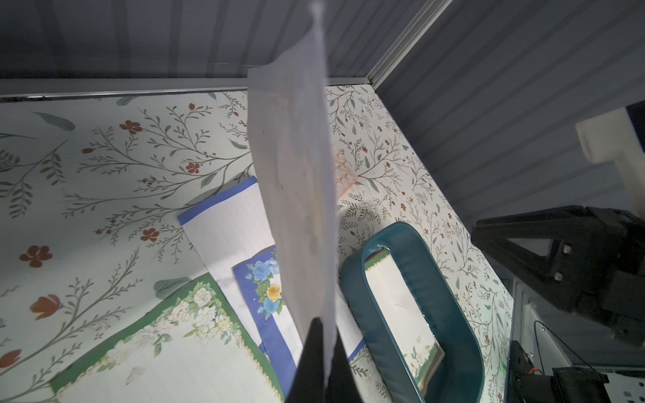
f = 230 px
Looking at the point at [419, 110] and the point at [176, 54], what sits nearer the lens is the point at [176, 54].
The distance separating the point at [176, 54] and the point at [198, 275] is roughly twenty-nine centimetres.
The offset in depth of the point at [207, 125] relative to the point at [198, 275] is eight centimetres.
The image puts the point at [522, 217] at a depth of twenty centimetres.
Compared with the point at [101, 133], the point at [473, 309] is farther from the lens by twenty-six centimetres.
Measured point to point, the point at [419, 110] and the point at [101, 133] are seventy-two centimetres apart.
